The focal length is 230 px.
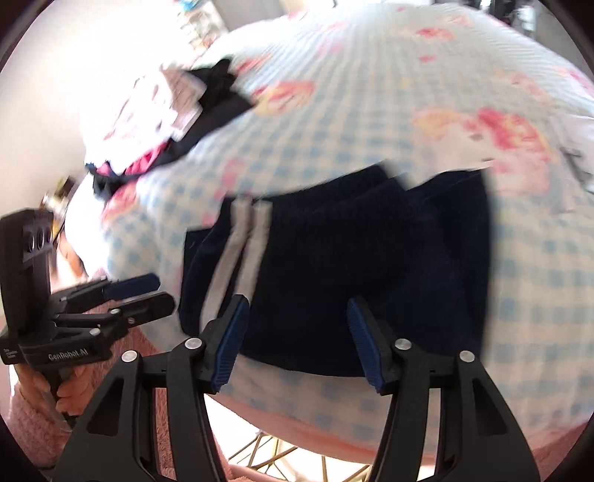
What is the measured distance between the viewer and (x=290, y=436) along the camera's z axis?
0.121 metres

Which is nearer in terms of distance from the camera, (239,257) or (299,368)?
(299,368)

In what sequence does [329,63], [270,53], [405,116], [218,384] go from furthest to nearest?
[270,53]
[329,63]
[405,116]
[218,384]

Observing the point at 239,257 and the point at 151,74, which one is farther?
the point at 151,74

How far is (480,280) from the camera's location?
110mm

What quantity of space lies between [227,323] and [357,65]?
1.358 ft

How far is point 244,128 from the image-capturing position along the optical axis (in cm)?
26.2

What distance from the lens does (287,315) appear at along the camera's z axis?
0.134 metres

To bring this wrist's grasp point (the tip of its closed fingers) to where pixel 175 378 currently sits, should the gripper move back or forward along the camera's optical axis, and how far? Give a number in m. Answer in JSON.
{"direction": "back", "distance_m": 0.075}

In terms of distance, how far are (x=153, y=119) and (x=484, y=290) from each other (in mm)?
458

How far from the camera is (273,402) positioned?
0.131m

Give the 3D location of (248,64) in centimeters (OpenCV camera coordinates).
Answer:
(-11.3, -42.8, 41.8)

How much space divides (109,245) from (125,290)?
0.347 feet

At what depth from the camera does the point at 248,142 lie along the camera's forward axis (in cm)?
24.2

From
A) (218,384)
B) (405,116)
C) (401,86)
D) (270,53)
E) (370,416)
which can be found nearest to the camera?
(218,384)

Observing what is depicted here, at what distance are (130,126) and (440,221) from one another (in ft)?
1.422

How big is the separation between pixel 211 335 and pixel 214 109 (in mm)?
362

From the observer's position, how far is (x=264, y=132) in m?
0.244

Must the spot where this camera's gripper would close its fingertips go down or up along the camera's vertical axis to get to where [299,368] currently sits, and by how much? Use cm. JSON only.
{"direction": "down", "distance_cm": 4.4}

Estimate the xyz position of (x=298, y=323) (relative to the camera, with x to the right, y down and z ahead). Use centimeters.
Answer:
(0.2, 4.9, 13.1)

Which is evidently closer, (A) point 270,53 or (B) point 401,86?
(B) point 401,86

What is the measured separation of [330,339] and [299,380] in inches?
1.63

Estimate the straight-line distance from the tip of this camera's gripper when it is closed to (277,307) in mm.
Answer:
15

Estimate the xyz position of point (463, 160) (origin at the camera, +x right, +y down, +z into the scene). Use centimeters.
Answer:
(16.1, -7.8, 16.4)

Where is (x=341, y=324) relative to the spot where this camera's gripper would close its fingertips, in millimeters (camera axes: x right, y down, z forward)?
(26, 11, -5)

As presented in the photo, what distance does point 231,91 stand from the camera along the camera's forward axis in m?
0.339

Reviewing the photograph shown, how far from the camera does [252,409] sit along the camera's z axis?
133 mm
